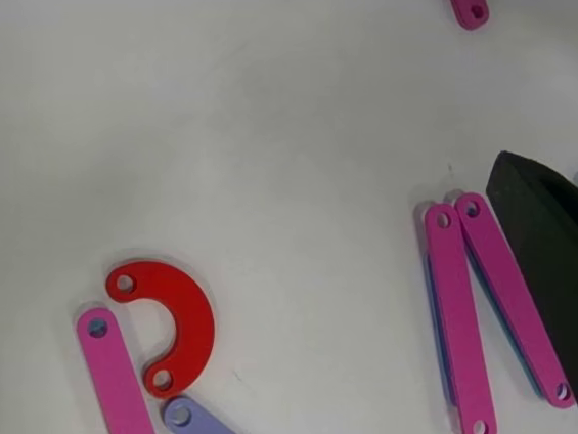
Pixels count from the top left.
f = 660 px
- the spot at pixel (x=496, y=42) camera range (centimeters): 42.7
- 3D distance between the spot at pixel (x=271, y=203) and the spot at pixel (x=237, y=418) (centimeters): 11.3
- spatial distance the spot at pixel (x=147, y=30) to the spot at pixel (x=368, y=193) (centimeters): 15.2
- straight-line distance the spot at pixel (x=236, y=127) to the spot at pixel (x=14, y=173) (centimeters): 12.0
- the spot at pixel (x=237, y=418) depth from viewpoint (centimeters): 33.6
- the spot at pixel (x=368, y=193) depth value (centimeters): 38.0
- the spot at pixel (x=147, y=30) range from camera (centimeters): 35.1
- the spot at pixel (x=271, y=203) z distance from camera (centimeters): 36.0
